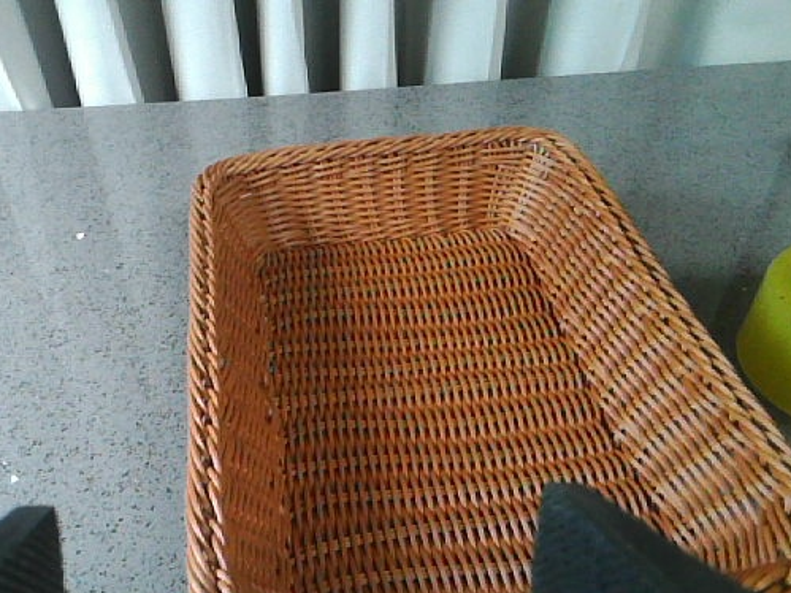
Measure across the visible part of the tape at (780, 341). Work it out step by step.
Real size ≈ 8.7 cm
Edge pixels: (780, 254), (780, 408)
Size in the image = 408 − 254 = 154 px
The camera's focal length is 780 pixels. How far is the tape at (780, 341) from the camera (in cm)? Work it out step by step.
Depth = focal length × real size / size in the image = 780 × 8.7 / 154 = 44.1 cm
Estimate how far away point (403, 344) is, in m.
0.44
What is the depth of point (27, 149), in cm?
63.5
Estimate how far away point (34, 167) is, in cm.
61.7
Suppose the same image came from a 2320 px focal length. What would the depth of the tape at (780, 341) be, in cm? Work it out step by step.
Depth = focal length × real size / size in the image = 2320 × 8.7 / 154 = 131.1 cm
